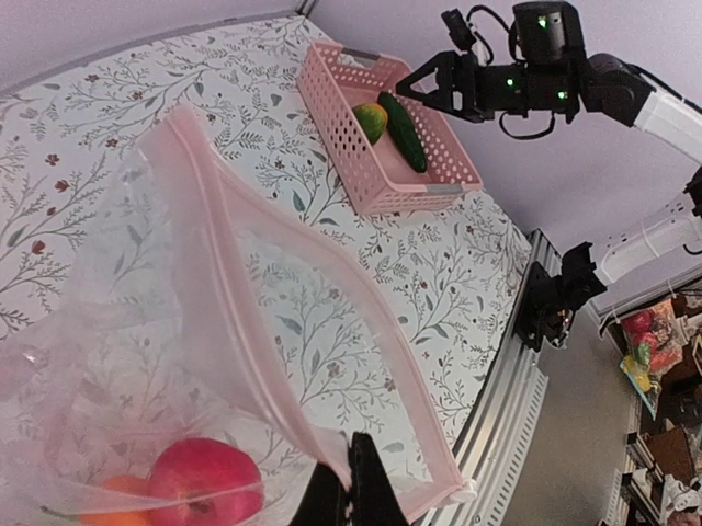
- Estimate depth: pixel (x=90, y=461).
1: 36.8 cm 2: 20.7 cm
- 2
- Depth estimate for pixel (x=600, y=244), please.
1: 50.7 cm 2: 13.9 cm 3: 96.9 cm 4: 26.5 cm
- 1
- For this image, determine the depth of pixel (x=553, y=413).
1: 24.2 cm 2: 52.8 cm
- 2
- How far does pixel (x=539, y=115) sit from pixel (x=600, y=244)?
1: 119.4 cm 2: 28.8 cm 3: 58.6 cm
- 2
